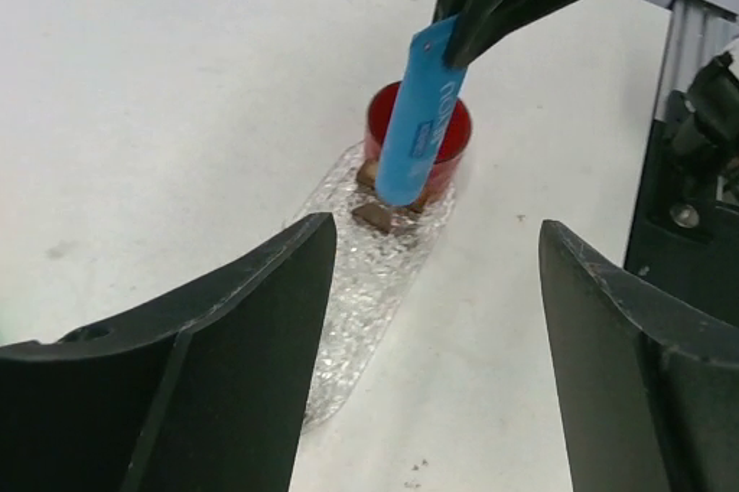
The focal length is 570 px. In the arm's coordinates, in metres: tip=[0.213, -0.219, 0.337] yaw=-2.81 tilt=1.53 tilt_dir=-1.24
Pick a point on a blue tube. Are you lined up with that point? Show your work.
Blue tube: pixel (429, 93)
Going straight down, the gripper lands at: (361, 452)
Gap right in the picture ≈ 0.004 m
Gap up in the picture ≈ 0.102 m
Picture right, in the arm's axes = (cos(yaw), sin(yaw)) = (cos(-2.81), sin(-2.81)) = (-0.946, -0.326)
Picture up, in the arm's axes = (-sin(yaw), cos(yaw)) = (0.326, -0.946)
Move = gap right × picture right + gap up × picture up = 0.004 × (-0.946, -0.326) + 0.102 × (0.326, -0.946) = (0.029, -0.098) m
Goal = tip + move = (0.213, -0.219) + (0.029, -0.098) = (0.242, -0.317) m
Distance to move = √(0.029² + (-0.098)²) = 0.102 m
Lined up (within 0.02 m)? 0.102 ≥ 0.02, so no
